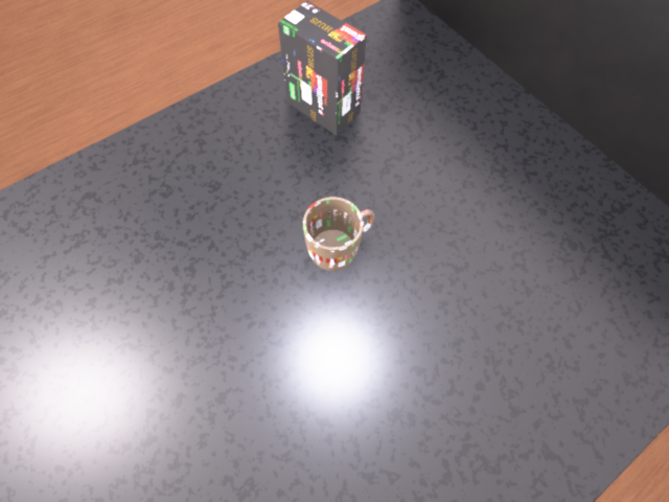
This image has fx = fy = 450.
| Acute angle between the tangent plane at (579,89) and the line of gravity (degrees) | 0 |
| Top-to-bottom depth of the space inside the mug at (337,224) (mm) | 89 |
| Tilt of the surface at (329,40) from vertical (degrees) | 90 |
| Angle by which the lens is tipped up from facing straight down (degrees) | 25 |
